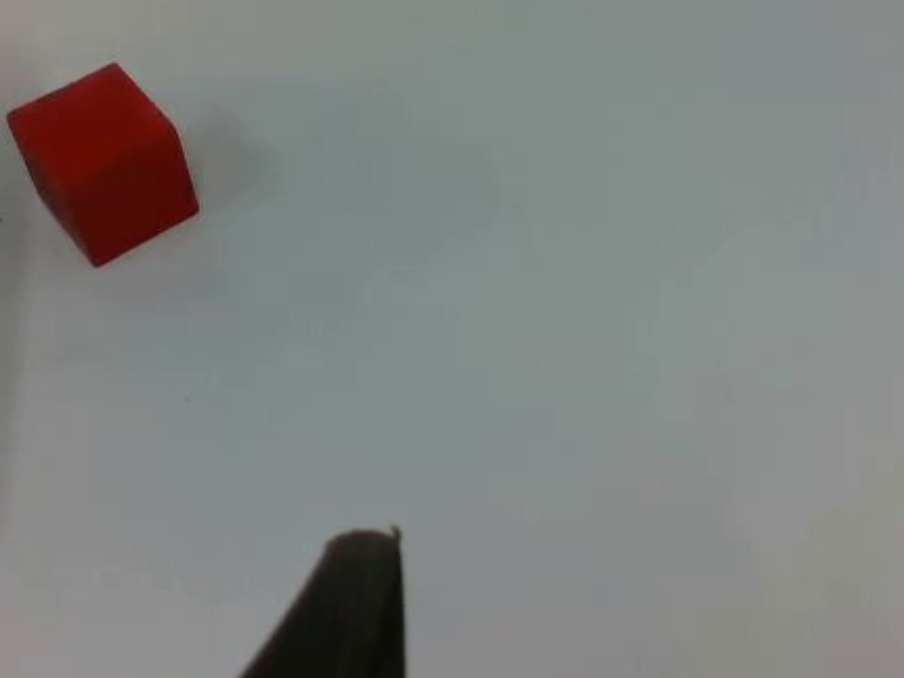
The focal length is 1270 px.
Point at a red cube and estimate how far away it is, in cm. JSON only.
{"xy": [101, 152], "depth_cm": 48.6}
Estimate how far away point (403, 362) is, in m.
0.479
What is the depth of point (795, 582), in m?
0.416
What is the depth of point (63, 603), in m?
0.424
